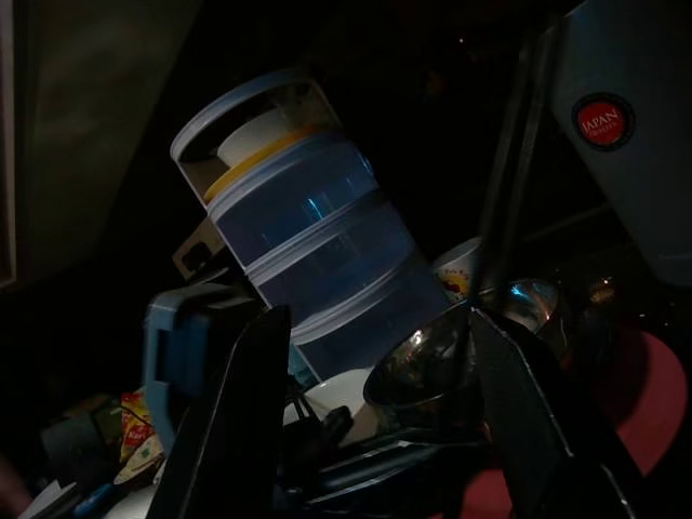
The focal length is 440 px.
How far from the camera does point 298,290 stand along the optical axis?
580 mm

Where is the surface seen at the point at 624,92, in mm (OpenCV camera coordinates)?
(198, -115, 307)

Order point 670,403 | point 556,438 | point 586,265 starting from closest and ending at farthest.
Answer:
point 556,438 < point 670,403 < point 586,265

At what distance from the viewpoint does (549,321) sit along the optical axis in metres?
0.27

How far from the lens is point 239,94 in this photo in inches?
21.52

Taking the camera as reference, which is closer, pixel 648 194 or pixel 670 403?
pixel 670 403

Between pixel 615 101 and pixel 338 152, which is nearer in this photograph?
pixel 615 101

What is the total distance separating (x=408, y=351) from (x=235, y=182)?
1.049ft

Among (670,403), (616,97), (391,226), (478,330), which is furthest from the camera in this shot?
(391,226)

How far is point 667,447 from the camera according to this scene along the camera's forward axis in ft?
0.70

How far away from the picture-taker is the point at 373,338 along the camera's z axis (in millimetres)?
552

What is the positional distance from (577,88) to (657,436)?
9.50 inches

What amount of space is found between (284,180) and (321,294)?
156 millimetres

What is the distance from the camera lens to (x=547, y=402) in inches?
2.79

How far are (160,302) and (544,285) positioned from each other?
25.6cm

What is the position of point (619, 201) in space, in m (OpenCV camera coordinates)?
(0.229, -0.043, 0.361)

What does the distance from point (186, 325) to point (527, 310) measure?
261 millimetres

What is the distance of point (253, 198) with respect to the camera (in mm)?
558

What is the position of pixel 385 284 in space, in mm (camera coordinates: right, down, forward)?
(48, 40, 545)

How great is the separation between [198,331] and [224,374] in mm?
84

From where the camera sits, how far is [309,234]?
56.3 cm

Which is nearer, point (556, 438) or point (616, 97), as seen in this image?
point (556, 438)

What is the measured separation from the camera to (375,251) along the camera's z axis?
575 millimetres
